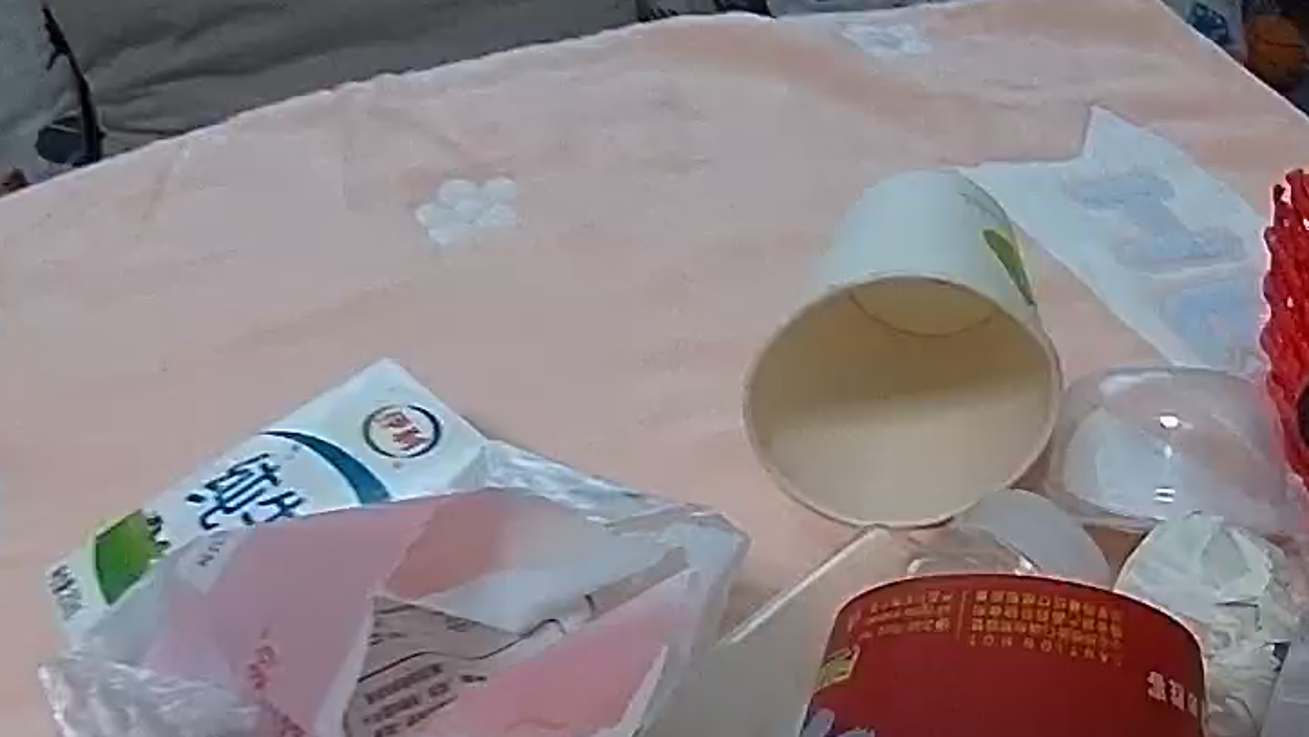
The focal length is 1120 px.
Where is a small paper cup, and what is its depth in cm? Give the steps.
Pixel: (900, 399)
Edges: (811, 294), (1046, 441)
Size in pixels = √((1046 − 811)² + (441 − 294)²) = 277 px
Real size ≈ 6.3 cm
Depth = focal length × real size / size in pixels = 1120 × 6.3 / 277 = 25.5 cm
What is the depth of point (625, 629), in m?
0.183
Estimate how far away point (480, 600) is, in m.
0.185
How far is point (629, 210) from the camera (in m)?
0.381
